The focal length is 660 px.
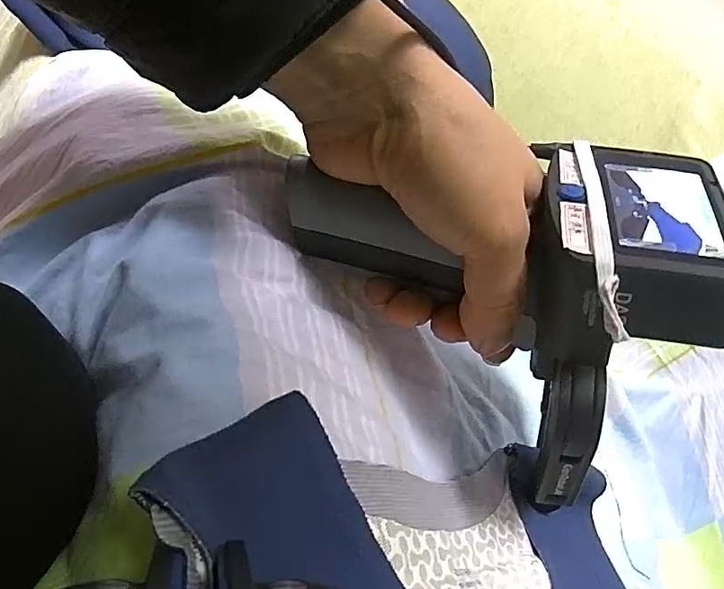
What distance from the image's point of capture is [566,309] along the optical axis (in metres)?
0.255

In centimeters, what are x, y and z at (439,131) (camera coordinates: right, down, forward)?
(3.1, -6.1, 25.3)

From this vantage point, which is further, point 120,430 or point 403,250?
point 403,250

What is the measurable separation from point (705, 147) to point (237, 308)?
0.652 metres

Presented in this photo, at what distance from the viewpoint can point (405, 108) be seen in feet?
0.831

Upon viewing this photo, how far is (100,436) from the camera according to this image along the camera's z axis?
0.198 metres

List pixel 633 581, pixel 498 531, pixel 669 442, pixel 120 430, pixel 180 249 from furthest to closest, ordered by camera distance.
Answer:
pixel 669 442 > pixel 633 581 > pixel 498 531 > pixel 180 249 > pixel 120 430

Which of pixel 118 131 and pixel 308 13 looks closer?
pixel 308 13

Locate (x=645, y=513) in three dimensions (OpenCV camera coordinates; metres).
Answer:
(0.236, 0.163, 0.494)

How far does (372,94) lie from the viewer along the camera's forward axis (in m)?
0.254

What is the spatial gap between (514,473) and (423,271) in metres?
0.116

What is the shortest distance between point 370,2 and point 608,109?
2.059 ft

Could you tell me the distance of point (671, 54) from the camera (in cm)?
75.7

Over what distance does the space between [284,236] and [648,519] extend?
0.400 m

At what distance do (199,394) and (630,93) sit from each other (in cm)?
74.3

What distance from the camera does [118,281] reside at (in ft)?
0.763

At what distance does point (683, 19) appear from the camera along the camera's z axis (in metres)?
0.776

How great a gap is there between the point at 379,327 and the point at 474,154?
0.086m

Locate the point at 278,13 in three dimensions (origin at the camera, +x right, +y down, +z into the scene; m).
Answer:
(-0.025, -0.099, 0.223)

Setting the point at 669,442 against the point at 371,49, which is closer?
the point at 371,49

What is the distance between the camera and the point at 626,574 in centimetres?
38.9

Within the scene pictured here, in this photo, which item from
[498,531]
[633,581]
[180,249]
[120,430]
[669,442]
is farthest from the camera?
[669,442]

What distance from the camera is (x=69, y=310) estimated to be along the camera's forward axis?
0.232m
